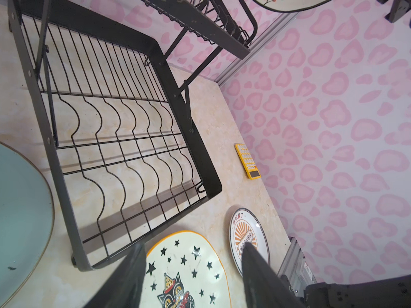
How far in the gripper's pointing direction does the pale teal plate seen at 0,199 lie beyond the fingertips in cm? Tell me briefly.
Answer: About 10.5 cm, forward only.
Q: lateral offset of the pale teal plate seen at 0,199 from the end effector's fingertips. Report lengths in cm. Tell me briefly.
Answer: Probably 23.1 cm to the left.
